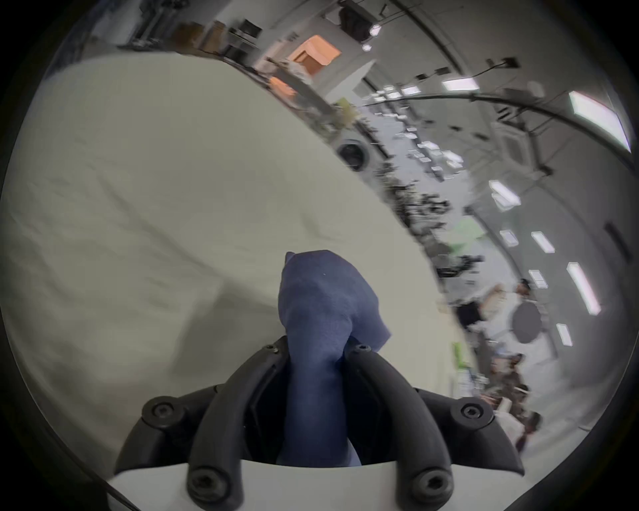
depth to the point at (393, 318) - 16.4 in
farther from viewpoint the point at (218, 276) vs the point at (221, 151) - the point at (221, 151)
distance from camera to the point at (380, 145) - 71.2 in
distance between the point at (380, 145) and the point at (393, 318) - 79.8 in
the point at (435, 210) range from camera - 179.2 in
